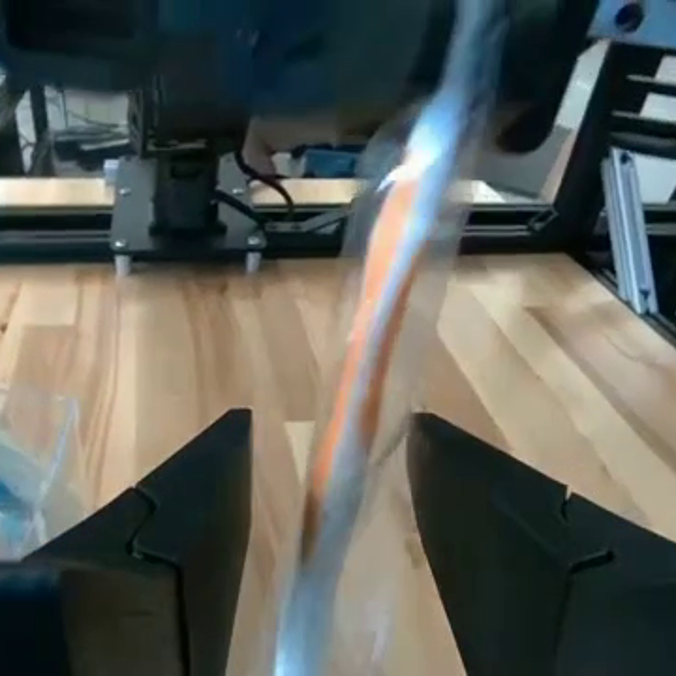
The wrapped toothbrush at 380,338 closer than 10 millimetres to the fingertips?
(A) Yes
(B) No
B
